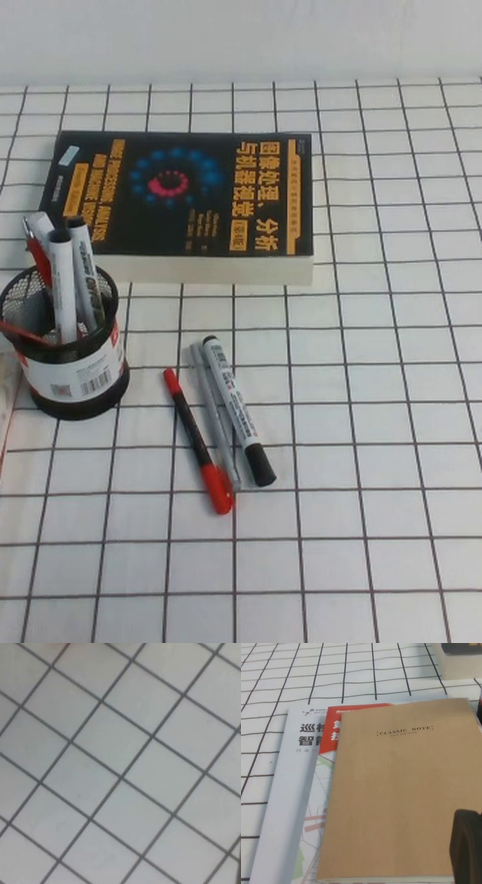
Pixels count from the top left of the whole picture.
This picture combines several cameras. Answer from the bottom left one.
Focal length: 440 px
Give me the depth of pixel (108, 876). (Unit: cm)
About 33.4 cm.
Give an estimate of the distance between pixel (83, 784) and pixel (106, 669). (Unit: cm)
About 9.4 cm.
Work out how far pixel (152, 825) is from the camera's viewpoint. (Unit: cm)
About 33.6 cm.
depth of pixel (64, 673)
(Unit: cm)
About 35.5 cm.
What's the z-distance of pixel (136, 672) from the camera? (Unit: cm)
About 35.3 cm.
